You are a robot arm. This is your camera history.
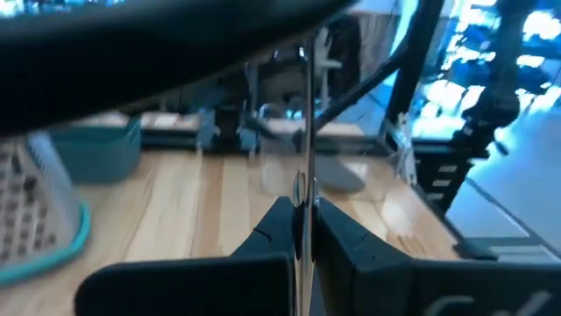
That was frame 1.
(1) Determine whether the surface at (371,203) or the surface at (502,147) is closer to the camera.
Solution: The surface at (371,203) is in front.
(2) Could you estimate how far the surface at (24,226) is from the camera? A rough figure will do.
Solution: Estimated at 29 centimeters.
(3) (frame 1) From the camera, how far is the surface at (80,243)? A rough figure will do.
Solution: 34 centimeters.
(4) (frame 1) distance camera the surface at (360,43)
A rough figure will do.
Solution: Approximately 200 centimeters.
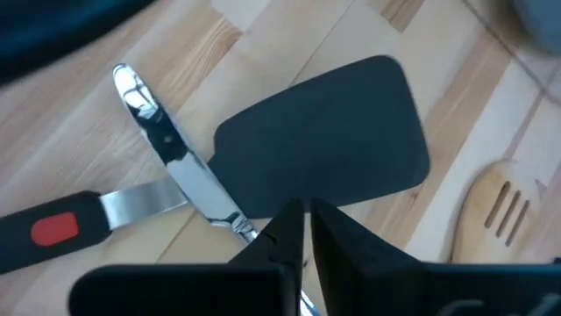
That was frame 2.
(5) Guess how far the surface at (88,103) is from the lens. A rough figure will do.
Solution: I'd say 16 centimeters.
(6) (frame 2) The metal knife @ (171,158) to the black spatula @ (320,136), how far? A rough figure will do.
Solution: Roughly 8 centimeters.
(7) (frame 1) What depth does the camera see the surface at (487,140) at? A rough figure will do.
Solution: Estimated at 68 centimeters.
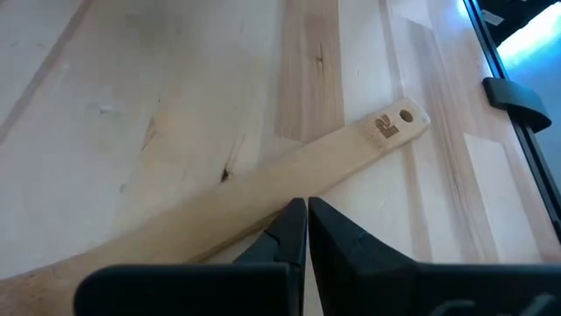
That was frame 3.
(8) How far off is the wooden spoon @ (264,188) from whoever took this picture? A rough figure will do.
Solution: 12 centimeters, roughly.
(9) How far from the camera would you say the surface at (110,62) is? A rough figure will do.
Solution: The surface at (110,62) sits about 12 centimeters away.
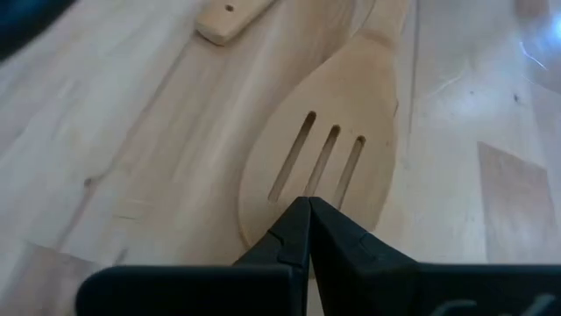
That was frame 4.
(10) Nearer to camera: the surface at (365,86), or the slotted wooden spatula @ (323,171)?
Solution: The slotted wooden spatula @ (323,171) is closer.
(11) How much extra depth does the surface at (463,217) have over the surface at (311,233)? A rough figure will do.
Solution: 4 centimeters behind.
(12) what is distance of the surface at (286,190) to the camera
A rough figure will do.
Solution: Approximately 11 centimeters.
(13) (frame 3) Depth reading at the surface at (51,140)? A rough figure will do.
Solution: 10 centimeters from the camera.
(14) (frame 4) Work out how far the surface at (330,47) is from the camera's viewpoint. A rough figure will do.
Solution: Depth: 15 centimeters.
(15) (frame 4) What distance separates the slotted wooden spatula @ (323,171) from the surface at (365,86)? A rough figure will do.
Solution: About 5 centimeters, straight-line.
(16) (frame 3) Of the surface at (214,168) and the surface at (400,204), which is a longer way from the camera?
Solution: Farther: the surface at (400,204)
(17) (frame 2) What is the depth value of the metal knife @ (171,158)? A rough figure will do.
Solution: Its depth is about 15 centimeters.
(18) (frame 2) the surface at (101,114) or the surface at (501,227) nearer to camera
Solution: The surface at (101,114) is closest.
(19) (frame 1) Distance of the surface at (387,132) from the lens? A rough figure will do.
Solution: It's roughly 57 centimeters from the lens.
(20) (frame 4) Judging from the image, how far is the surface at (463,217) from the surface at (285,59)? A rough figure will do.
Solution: Best guess: 11 centimeters.
